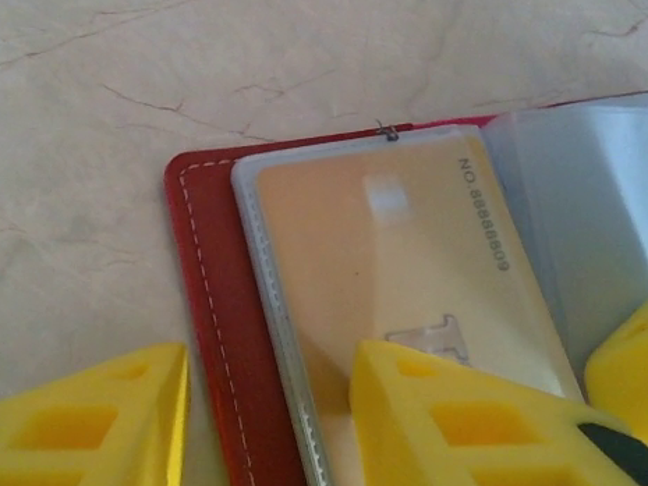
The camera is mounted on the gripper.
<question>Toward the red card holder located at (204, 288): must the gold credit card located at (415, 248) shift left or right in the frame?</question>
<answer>left</answer>
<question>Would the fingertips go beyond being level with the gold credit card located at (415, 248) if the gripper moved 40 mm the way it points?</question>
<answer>yes</answer>
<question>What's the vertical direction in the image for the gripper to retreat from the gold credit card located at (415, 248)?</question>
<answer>down</answer>
